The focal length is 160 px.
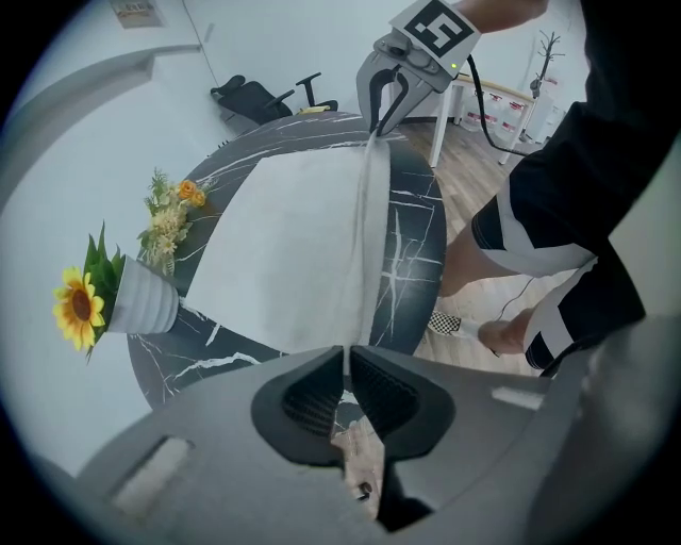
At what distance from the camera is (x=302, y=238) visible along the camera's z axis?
17.2 cm

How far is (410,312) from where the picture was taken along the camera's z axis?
0.425ft

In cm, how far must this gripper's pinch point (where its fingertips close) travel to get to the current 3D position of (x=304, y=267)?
8.7

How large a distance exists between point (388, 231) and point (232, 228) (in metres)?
0.220

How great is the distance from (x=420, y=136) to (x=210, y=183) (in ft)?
6.468

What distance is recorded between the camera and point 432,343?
2.326ft

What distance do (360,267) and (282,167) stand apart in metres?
0.232

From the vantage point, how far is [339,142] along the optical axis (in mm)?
250

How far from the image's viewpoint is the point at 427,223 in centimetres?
15.9

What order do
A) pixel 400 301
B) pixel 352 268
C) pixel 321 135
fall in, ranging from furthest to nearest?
pixel 321 135 → pixel 352 268 → pixel 400 301

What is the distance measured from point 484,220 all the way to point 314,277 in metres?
0.320

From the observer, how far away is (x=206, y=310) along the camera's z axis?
0.541ft

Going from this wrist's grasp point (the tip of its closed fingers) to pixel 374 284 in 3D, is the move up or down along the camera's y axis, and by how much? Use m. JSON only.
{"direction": "up", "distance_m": 0.038}

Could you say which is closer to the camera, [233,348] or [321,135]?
[233,348]

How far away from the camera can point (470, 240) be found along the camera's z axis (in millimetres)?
293

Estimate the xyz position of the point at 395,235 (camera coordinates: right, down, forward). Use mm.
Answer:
(53, -34, 159)

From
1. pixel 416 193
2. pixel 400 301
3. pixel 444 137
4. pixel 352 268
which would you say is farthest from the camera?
pixel 444 137

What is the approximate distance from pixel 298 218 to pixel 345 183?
7.7 centimetres

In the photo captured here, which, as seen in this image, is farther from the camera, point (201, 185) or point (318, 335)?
point (201, 185)

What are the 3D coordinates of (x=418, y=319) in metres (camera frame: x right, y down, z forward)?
(0.064, 0.044, 0.126)

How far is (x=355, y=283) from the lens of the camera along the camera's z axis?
0.492 ft

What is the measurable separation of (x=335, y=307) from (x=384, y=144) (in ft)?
0.867

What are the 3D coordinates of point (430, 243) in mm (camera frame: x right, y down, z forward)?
(88, -25, 150)

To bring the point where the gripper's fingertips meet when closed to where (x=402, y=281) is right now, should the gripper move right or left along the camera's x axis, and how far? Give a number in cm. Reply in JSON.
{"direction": "right", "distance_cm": 4.6}

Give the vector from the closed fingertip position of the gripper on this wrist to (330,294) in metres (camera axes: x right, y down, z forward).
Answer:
(-0.020, -0.029, 0.041)

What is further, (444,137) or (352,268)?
(444,137)

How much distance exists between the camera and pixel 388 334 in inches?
4.95
